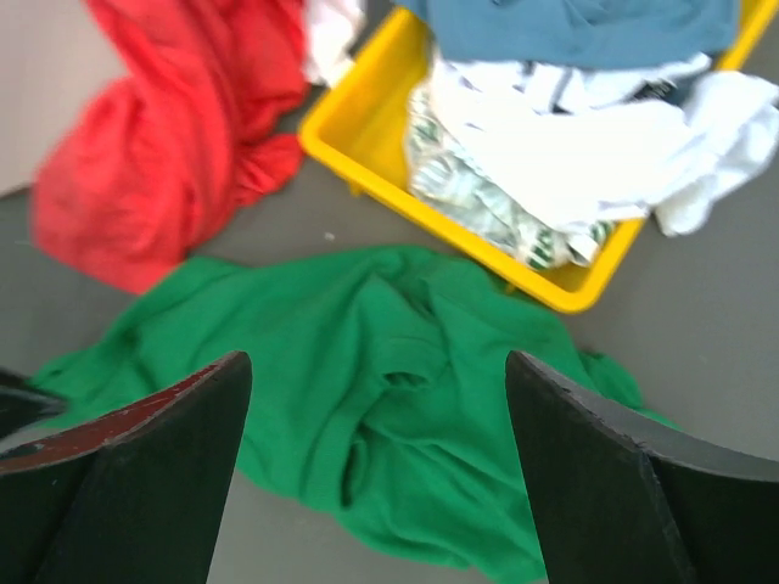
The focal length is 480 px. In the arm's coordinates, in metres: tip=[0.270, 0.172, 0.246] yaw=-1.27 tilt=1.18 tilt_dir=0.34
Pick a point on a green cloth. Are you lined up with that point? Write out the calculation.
Green cloth: at (377, 422)
Spot straight below the gripper: (405, 410)
Gap right in the picture: about -0.019 m
Gap up in the picture: about -0.009 m
Picture right, in the arm's axes = (cos(yaw), sin(yaw)) = (cos(-1.27), sin(-1.27)) = (0.296, -0.955)
Picture up, in the arm's axes = (-sin(yaw), cos(yaw)) = (0.955, 0.296)
Move = gap right * picture right + gap up * picture up = -0.019 * (0.296, -0.955) + (-0.009) * (0.955, 0.296) = (-0.014, 0.015) m
Goal = tip + move = (0.270, 0.172) + (-0.014, 0.015) = (0.256, 0.187) m
Distance to move = sqrt((-0.014)^2 + 0.015^2) = 0.021 m
Lined up (within 0.02 m)? 0.021 >= 0.02, so no
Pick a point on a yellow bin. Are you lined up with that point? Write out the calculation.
Yellow bin: at (353, 130)
Spot straight below the gripper: (405, 410)
Gap right in the picture: about -0.042 m
Gap up in the picture: about 0.233 m
Picture right, in the arm's axes = (cos(yaw), sin(yaw)) = (cos(-1.27), sin(-1.27)) = (0.296, -0.955)
Picture up, in the arm's axes = (-sin(yaw), cos(yaw)) = (0.955, 0.296)
Move = gap right * picture right + gap up * picture up = -0.042 * (0.296, -0.955) + 0.233 * (0.955, 0.296) = (0.210, 0.109) m
Goal = tip + move = (0.270, 0.172) + (0.210, 0.109) = (0.480, 0.281) m
Distance to move = sqrt(0.210^2 + 0.109^2) = 0.237 m
Lined up (within 0.02 m)? 0.237 >= 0.02, so no
